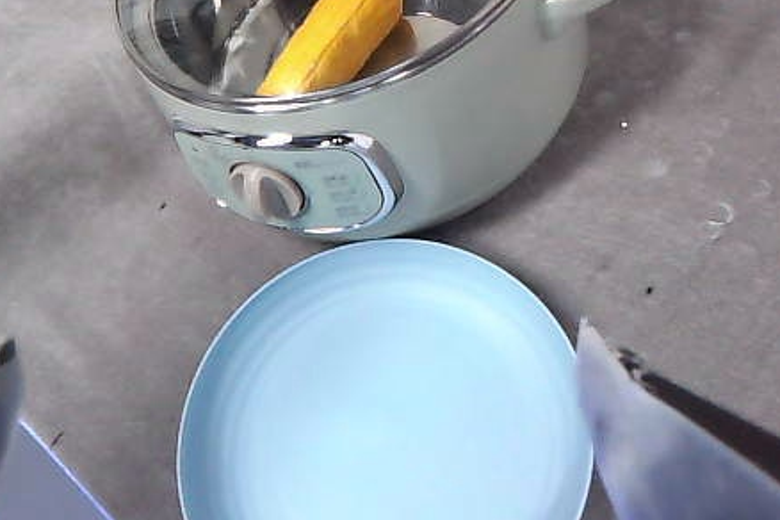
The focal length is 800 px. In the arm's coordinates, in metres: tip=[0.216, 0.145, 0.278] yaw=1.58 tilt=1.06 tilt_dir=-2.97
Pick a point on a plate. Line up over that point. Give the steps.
Plate: at (390, 424)
Going straight down, the gripper lands: below the image
Offset right in the image ≈ -0.027 m
Offset up in the image ≈ 0.096 m
Image right, in the arm's axes = (cos(yaw), sin(yaw)) = (cos(1.58), sin(1.58)) = (-0.009, 1.000)
Image up, in the arm's axes = (-sin(yaw), cos(yaw)) = (-1.000, -0.009)
Move = offset right × image right + offset up × image up = -0.027 × (-0.009, 1.000) + 0.096 × (-1.000, -0.009) = (-0.096, -0.028) m
Goal = tip + move = (0.216, 0.145) + (-0.096, -0.028) = (0.120, 0.117) m
Length of the move = √((-0.096)² + (-0.028)²) = 0.100 m
Lined up before moving (within 0.02 m)? 0.100 ≥ 0.02, so no
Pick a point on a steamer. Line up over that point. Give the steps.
Steamer: at (435, 155)
Going straight down, the gripper lands: below the image
Offset right in the image ≈ 0.016 m
Offset up in the image ≈ 0.193 m
Image right, in the arm's axes = (cos(yaw), sin(yaw)) = (cos(1.58), sin(1.58)) = (-0.009, 1.000)
Image up, in the arm's axes = (-sin(yaw), cos(yaw)) = (-1.000, -0.009)
Move = offset right × image right + offset up × image up = 0.016 × (-0.009, 1.000) + 0.193 × (-1.000, -0.009) = (-0.193, 0.014) m
Goal = tip + move = (0.216, 0.145) + (-0.193, 0.014) = (0.023, 0.159) m
Length of the move = √((-0.193)² + 0.014²) = 0.194 m
Lined up before moving (within 0.02 m)? 0.194 ≥ 0.02, so no
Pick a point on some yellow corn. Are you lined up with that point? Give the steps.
Yellow corn: at (337, 27)
Going straight down, the gripper lands: below the image
Offset right in the image ≈ -0.028 m
Offset up in the image ≈ 0.291 m
Image right, in the arm's axes = (cos(yaw), sin(yaw)) = (cos(1.58), sin(1.58)) = (-0.009, 1.000)
Image up, in the arm's axes = (-sin(yaw), cos(yaw)) = (-1.000, -0.009)
Move = offset right × image right + offset up × image up = -0.028 × (-0.009, 1.000) + 0.291 × (-1.000, -0.009) = (-0.291, -0.031) m
Goal = tip + move = (0.216, 0.145) + (-0.291, -0.031) = (-0.075, 0.114) m
Length of the move = √((-0.291)² + (-0.031)²) = 0.293 m
Lined up (within 0.02 m)? 0.293 ≥ 0.02, so no
